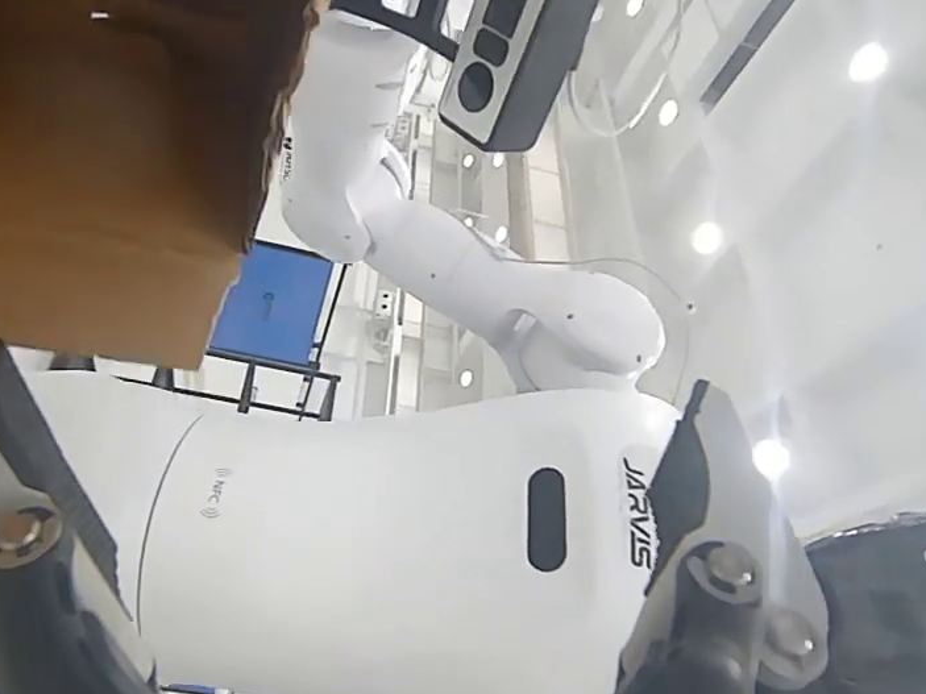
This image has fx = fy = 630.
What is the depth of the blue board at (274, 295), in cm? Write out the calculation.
Real span ~ 81.5 cm
Endpoints: (259, 358), (286, 247)
Span in the image = sqrt((286 - 259)**2 + (358 - 247)**2) = 114 px
Depth = focal length * real span / span in the image = 630 * 81.5 / 114 = 450.4 cm
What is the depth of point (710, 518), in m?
0.09
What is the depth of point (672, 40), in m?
5.80
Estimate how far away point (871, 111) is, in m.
4.26
